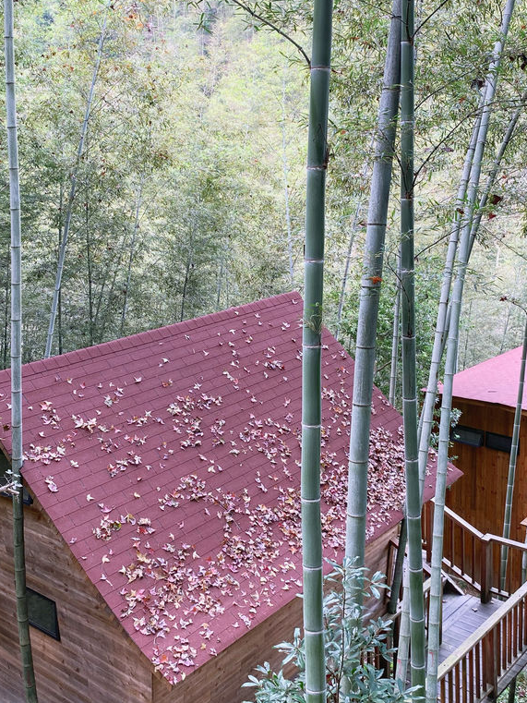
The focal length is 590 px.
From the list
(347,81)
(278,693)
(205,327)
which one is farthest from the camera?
(205,327)

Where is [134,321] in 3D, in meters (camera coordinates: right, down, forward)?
(-2.17, -0.51, 9.96)

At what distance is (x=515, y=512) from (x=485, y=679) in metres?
4.08

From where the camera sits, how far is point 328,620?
256 centimetres

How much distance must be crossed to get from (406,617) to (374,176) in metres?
2.40

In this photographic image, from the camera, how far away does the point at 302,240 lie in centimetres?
1039

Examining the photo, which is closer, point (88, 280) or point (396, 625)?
point (396, 625)

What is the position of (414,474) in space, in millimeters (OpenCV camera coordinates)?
(644, 523, 2501)

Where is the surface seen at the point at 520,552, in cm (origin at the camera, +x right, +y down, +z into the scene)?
(264, 207, 603)

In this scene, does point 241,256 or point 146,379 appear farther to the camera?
point 241,256

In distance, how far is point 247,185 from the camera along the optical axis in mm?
9914

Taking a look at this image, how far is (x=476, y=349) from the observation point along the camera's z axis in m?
14.9

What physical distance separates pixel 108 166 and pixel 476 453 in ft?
21.2

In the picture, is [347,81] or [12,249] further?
[347,81]

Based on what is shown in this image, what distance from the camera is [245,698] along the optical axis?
4197 mm

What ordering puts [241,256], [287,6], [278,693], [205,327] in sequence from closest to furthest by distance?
[278,693] < [287,6] < [205,327] < [241,256]

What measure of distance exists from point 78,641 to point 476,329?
12732 millimetres

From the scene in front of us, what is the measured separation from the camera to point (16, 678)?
4.83m

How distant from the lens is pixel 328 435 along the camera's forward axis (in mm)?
5590

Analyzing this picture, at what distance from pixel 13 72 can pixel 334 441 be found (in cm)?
390

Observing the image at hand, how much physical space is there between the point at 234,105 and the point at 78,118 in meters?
6.30

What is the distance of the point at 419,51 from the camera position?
4.14 metres

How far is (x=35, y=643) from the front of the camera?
4.50 meters
